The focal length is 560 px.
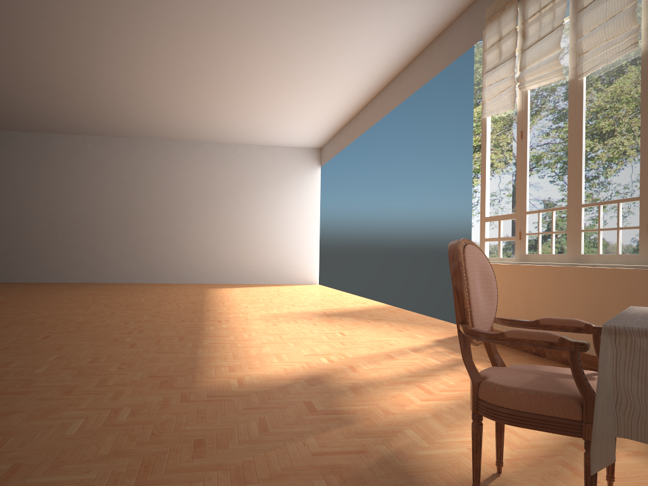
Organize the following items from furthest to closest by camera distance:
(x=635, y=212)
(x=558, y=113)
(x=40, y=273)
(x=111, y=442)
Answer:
(x=40, y=273) > (x=558, y=113) > (x=635, y=212) > (x=111, y=442)

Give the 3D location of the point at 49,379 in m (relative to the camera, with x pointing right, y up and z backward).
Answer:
(-1.82, -0.86, -3.73)

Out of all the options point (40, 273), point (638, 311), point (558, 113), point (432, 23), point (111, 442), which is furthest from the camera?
point (40, 273)

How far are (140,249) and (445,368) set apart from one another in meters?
12.7

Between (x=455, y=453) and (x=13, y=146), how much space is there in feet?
51.3

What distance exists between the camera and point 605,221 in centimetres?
436

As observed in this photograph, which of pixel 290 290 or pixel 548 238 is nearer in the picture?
pixel 548 238

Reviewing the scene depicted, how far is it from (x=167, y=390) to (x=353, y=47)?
650cm

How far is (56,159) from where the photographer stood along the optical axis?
15.1 meters

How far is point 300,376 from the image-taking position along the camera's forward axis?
3940 millimetres

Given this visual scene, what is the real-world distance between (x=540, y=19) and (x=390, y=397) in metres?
3.89

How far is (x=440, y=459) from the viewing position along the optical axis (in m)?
2.37

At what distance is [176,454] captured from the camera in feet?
7.82

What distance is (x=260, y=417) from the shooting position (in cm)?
293

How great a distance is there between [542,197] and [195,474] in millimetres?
4181

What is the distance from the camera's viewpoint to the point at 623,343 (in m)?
1.52

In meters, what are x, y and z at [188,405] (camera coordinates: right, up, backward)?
(-0.76, -0.87, -3.14)

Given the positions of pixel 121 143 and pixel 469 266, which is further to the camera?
pixel 121 143

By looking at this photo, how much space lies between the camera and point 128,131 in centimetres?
1469

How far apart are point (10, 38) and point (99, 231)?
298 inches

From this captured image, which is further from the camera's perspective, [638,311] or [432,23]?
[432,23]

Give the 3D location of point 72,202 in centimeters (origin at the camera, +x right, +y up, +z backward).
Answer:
(-678, 127, -1513)

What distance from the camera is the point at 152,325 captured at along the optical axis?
6.57m
